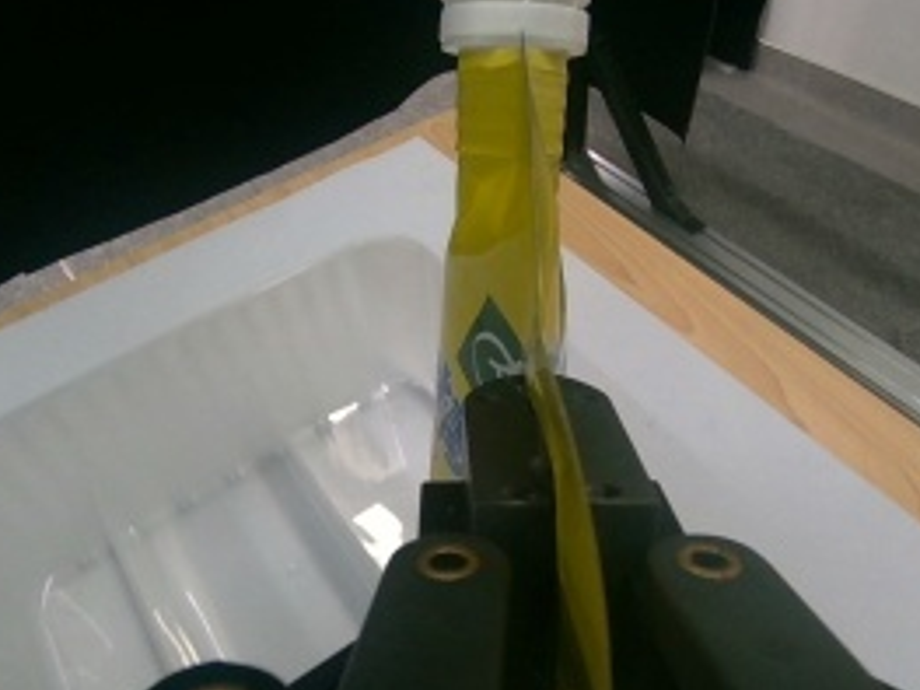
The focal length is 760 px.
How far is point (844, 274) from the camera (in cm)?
132.5
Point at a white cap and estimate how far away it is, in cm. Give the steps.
Pixel: (550, 15)
Edges: (442, 15), (585, 15)
Apparent size = 585 - 442 = 143 px
True size ≈ 2.0 cm
Depth = focal length * true size / apparent size = 760 * 2.0 / 143 = 10.6 cm
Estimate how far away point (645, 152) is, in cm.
139.4
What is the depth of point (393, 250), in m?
0.352
